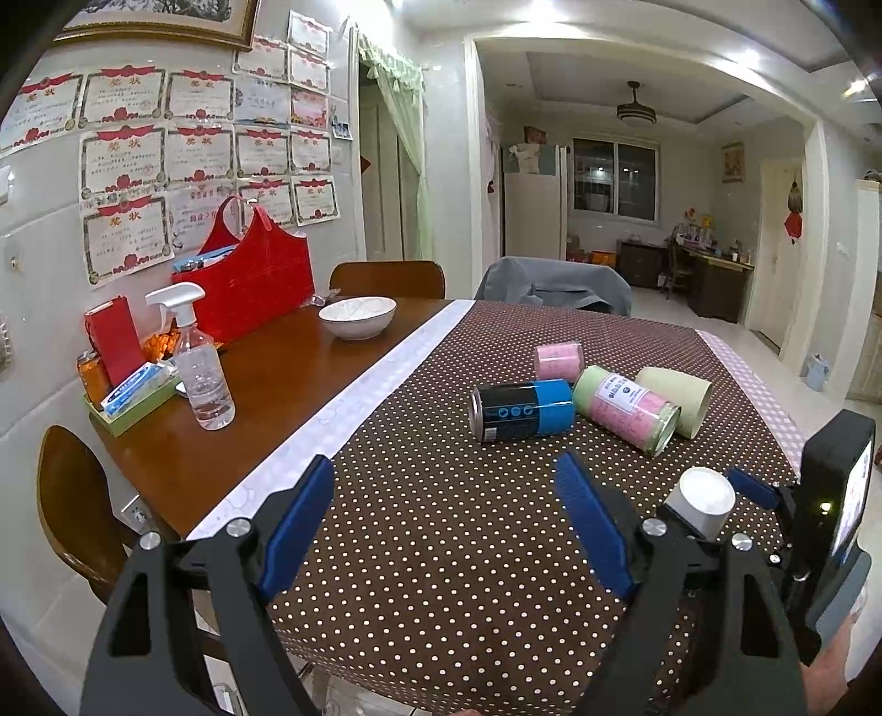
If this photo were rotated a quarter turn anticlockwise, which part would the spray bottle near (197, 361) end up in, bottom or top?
bottom
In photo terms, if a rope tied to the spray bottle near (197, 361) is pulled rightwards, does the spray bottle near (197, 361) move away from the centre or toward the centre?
toward the centre
